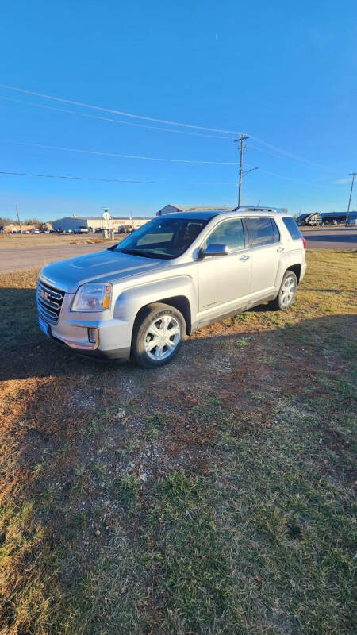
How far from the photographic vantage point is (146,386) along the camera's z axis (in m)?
3.13

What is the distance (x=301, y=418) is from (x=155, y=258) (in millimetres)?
2411

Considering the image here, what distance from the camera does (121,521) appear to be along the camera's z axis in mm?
1746

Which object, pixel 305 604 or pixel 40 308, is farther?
pixel 40 308

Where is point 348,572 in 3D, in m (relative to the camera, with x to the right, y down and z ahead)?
(0.89, 1.33, 1.47)

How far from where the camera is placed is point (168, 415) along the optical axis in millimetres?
2660

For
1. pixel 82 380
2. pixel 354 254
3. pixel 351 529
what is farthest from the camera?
pixel 354 254

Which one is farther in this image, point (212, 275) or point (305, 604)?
point (212, 275)

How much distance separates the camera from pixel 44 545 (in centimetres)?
162

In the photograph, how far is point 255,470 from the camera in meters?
2.08

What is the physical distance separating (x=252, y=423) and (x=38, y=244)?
31.4 m

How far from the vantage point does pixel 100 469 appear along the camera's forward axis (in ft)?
6.89

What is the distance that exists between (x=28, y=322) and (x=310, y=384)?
457 centimetres

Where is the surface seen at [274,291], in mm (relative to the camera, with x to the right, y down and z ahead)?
(1732, -467, 5121)

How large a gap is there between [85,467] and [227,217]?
3577 mm

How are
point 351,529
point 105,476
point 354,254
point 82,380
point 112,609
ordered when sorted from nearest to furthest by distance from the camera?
point 112,609, point 351,529, point 105,476, point 82,380, point 354,254

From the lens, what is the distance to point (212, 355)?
12.6 ft

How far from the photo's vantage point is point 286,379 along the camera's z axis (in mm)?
3256

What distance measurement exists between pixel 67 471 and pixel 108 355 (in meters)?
1.15

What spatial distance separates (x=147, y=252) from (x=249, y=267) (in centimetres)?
161

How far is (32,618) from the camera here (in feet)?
4.38

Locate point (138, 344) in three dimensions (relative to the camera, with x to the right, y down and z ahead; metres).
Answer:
(-0.45, 0.31, 3.18)

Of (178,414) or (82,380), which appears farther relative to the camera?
(82,380)
